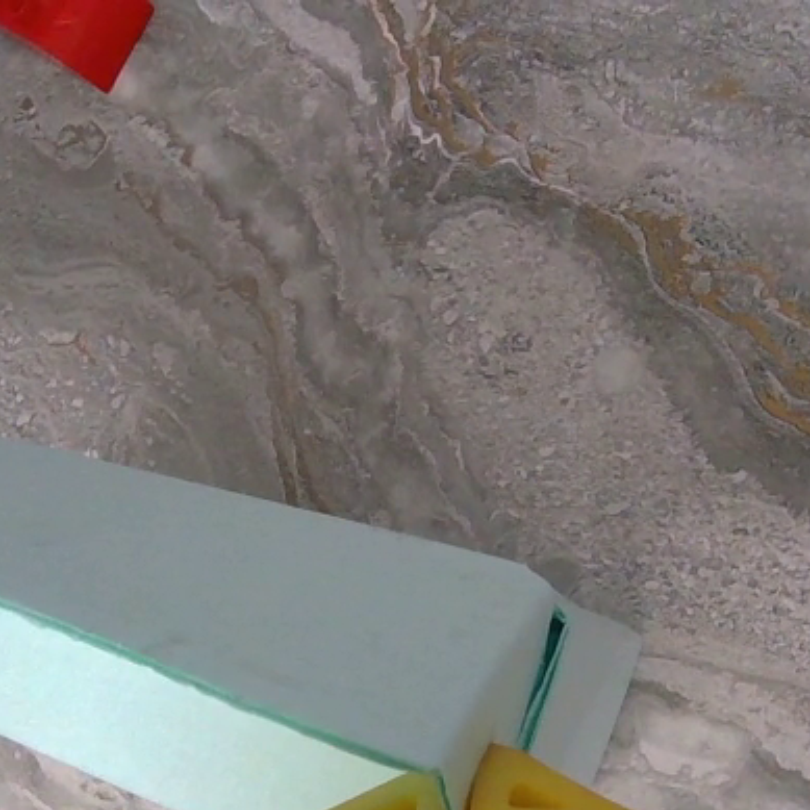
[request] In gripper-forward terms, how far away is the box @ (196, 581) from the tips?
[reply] The along-axis distance from the fingertips to the box @ (196, 581) works out to 0.9 in.
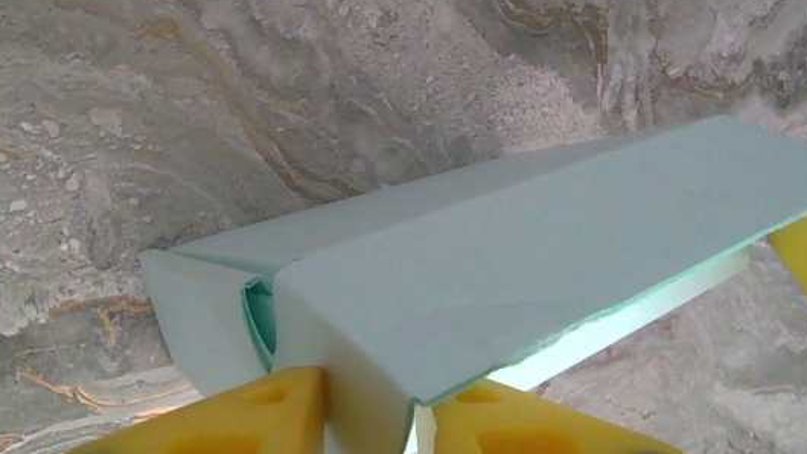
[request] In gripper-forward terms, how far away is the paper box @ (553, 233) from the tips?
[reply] The along-axis distance from the fingertips to the paper box @ (553, 233) works out to 0.9 in.
